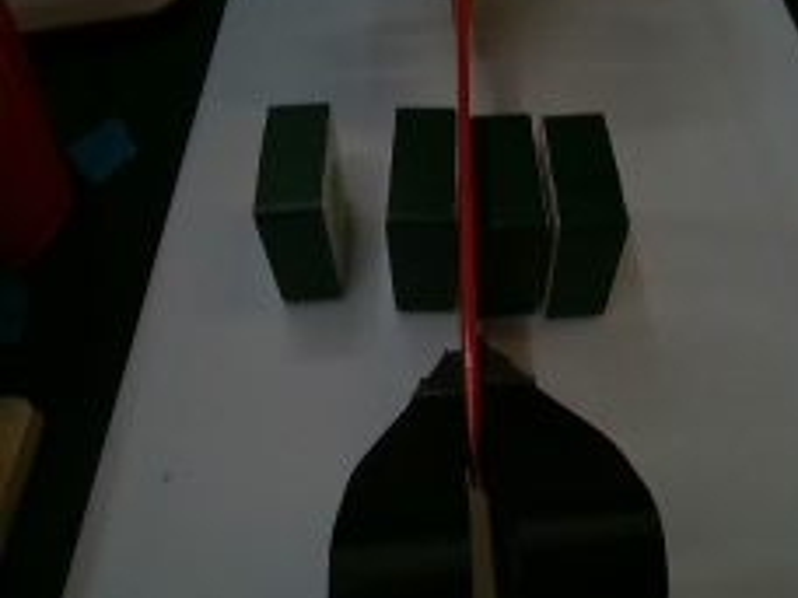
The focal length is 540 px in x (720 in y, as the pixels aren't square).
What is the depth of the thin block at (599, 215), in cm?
14.5
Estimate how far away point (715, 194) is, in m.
0.193
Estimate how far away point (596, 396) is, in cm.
15.8
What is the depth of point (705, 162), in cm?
20.0
